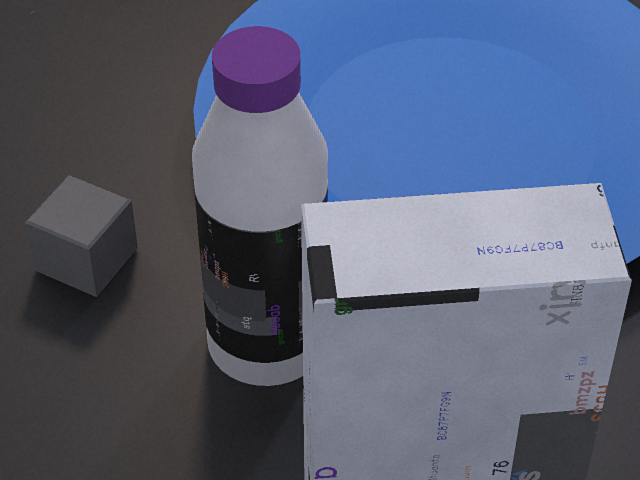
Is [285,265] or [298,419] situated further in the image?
[298,419]

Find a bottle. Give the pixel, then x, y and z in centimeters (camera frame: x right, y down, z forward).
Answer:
(256, 204), at (-2.2, -1.2, 53.7)

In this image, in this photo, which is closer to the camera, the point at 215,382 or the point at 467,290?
the point at 467,290

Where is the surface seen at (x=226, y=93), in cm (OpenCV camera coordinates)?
(-3.1, -4.9, 51.6)

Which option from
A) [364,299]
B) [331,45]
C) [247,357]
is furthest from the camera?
[331,45]

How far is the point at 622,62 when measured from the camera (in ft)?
2.387

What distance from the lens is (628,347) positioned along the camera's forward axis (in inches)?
24.70

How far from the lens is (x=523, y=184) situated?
685 mm

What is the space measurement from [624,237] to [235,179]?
19.4 cm

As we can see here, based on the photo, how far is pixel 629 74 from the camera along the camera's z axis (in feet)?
2.370

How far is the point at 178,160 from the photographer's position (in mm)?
701

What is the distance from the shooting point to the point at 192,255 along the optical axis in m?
0.661

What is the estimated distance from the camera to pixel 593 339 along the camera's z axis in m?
0.447

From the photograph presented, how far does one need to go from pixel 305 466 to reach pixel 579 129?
248 mm

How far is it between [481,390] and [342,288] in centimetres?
6.3

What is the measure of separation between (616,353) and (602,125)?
0.427 ft

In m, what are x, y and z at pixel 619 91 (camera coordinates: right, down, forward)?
(0.140, -0.070, 0.718)

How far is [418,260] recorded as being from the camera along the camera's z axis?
433mm
